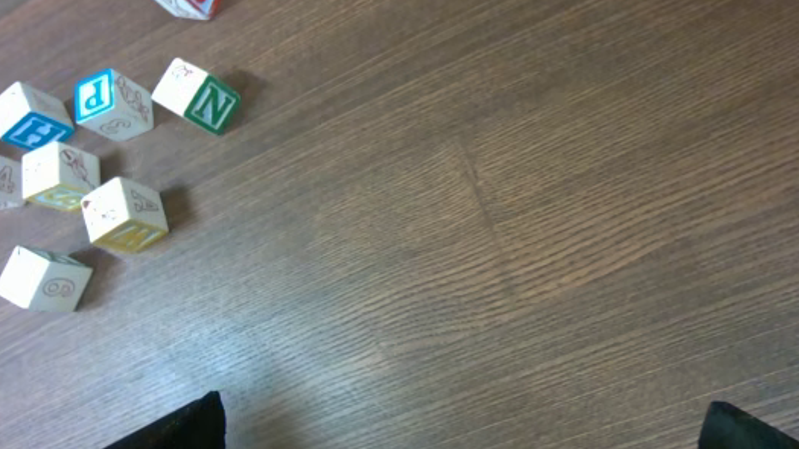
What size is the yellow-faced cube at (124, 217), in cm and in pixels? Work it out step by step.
Actual size ≈ 4.5 cm
Opposite edges: (113, 178), (135, 251)
Size in pixels = √((135 − 113)² + (251 − 178)²) = 76 px
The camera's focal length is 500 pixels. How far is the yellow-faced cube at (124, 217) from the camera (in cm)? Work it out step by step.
Distance from the camera = focal length × actual size ÷ size in pixels = 500 × 4.5 ÷ 76 = 29.6 cm
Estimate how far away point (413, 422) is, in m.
0.242
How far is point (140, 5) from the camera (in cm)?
35.9
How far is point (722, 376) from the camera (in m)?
0.212
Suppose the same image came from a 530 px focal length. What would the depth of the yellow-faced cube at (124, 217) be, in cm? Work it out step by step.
Distance from the camera = focal length × actual size ÷ size in pixels = 530 × 4.5 ÷ 76 = 31.4 cm
